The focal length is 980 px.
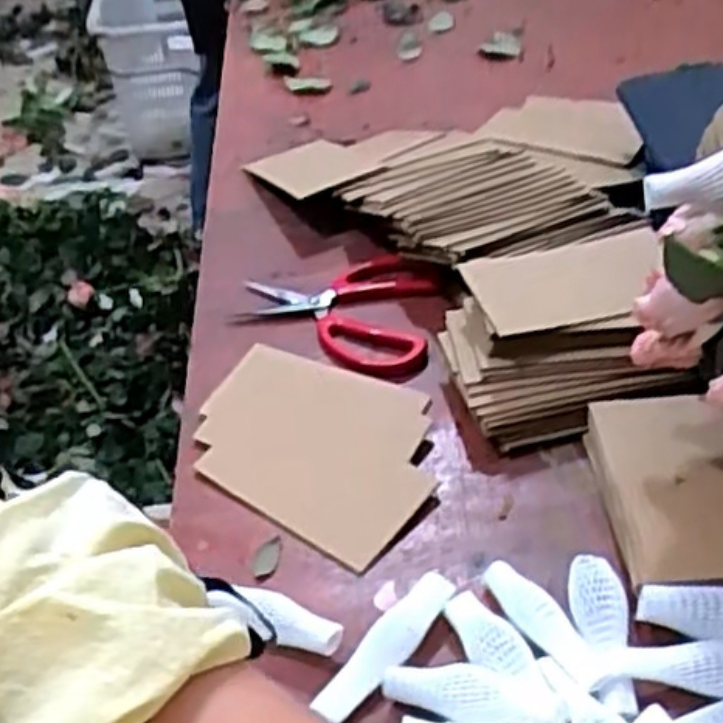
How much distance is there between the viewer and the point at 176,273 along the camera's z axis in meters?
2.003

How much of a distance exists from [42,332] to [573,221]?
157.0 cm

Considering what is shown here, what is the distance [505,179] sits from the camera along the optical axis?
32.58 inches

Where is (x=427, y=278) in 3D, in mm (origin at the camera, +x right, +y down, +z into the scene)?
(51, -64, 779)

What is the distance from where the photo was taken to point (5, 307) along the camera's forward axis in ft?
7.328

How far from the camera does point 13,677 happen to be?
0.256 m

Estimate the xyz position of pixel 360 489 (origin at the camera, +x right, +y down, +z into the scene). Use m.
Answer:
(-0.001, 0.080, 0.610)

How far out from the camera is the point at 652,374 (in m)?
0.628

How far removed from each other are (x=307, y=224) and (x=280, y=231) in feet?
0.094

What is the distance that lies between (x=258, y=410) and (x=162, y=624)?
415 mm

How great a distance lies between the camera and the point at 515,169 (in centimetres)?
83.2

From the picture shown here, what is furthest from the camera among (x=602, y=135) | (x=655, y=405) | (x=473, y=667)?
(x=602, y=135)

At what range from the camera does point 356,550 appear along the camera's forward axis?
57.8 cm

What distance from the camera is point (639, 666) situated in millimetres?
484

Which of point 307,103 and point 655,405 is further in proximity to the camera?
point 307,103

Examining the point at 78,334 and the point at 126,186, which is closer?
the point at 78,334

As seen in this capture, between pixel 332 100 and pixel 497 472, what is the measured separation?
22.12 inches

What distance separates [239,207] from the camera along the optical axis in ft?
2.986

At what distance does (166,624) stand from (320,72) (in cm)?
93.1

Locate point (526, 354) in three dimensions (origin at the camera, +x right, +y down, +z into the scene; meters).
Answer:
(0.105, -0.004, 0.636)

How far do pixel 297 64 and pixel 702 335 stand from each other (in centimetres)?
72.7

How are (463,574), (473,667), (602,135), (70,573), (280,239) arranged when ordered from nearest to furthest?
(70,573) → (473,667) → (463,574) → (280,239) → (602,135)

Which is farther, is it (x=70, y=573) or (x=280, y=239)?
(x=280, y=239)
